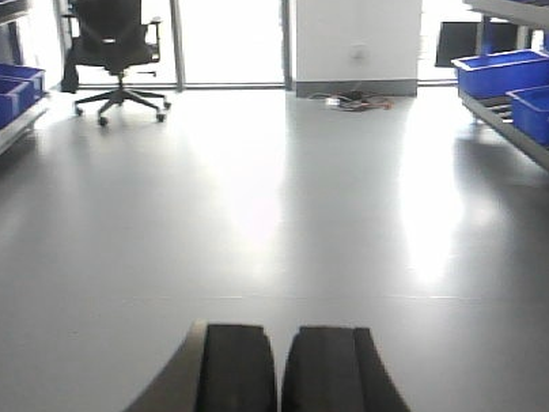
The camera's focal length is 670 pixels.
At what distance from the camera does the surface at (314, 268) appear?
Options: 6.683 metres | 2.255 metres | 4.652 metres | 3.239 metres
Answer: 2.255 metres
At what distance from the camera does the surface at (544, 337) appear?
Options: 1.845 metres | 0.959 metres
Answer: 1.845 metres
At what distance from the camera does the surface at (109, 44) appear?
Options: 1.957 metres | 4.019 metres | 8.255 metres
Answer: 4.019 metres
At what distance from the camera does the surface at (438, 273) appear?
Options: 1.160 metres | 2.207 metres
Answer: 2.207 metres
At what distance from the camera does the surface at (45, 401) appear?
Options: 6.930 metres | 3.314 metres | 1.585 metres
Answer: 1.585 metres
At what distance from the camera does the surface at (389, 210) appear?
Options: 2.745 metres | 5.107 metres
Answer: 2.745 metres
